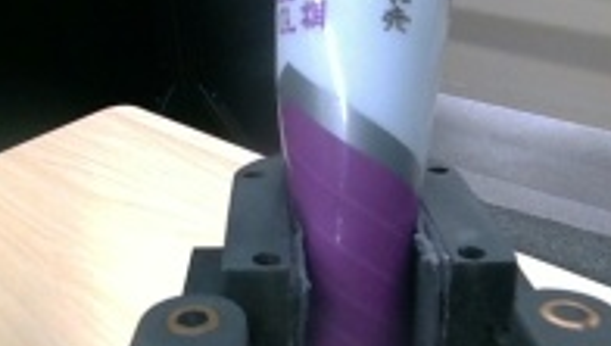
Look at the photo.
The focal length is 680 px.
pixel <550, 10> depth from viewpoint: 141.2 cm
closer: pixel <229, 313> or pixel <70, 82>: pixel <229, 313>
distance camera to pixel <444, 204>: 9.1 cm
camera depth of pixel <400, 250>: 8.6 cm
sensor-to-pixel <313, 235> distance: 8.6 cm
